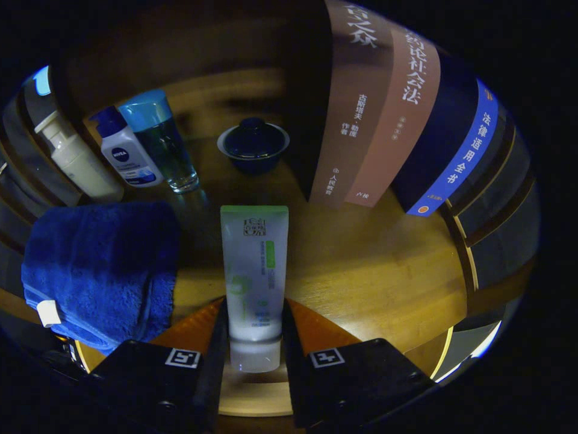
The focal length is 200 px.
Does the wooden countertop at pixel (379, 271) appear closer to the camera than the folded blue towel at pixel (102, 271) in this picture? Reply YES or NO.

NO

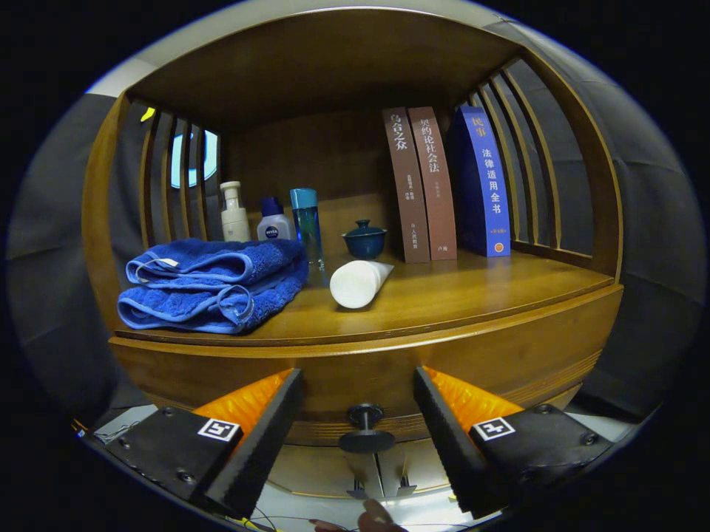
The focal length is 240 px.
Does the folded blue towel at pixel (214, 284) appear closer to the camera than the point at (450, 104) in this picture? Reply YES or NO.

YES

